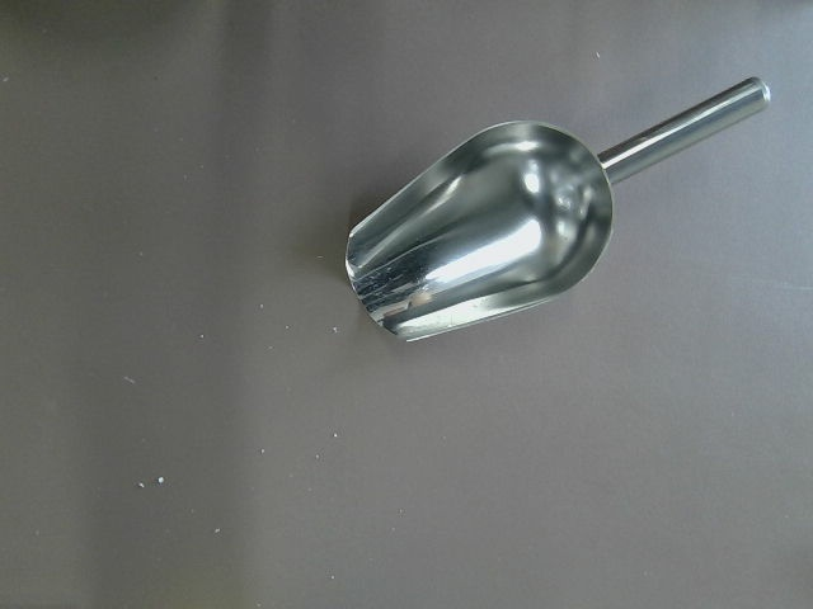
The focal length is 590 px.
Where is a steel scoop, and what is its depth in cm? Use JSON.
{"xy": [484, 235], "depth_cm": 31.6}
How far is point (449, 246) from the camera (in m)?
0.317
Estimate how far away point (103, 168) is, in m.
0.320
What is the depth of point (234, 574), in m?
0.342
